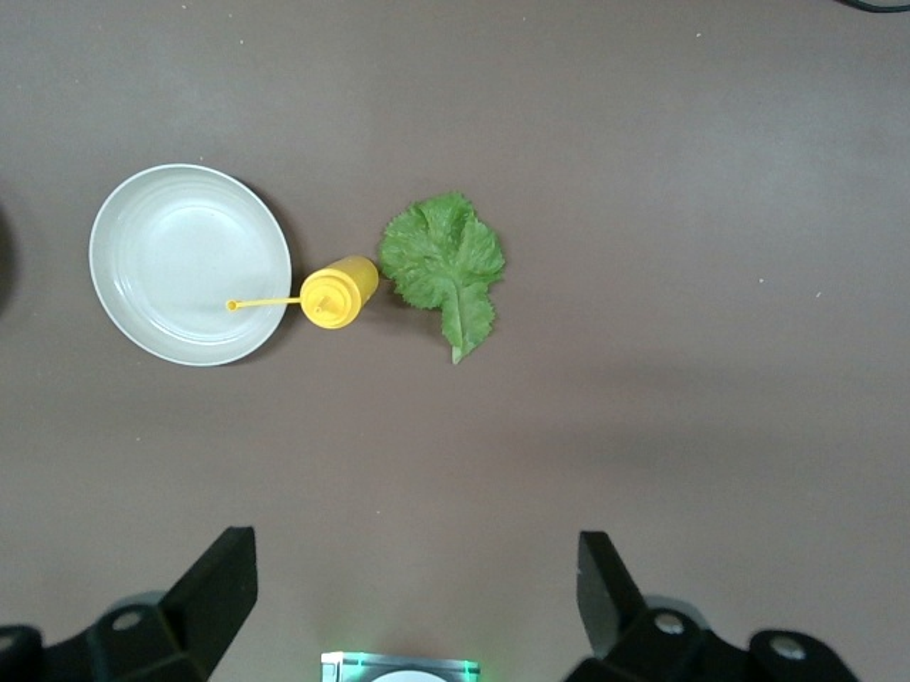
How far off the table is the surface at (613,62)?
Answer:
0 in
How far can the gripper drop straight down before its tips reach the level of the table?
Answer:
17 in
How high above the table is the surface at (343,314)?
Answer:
6 in
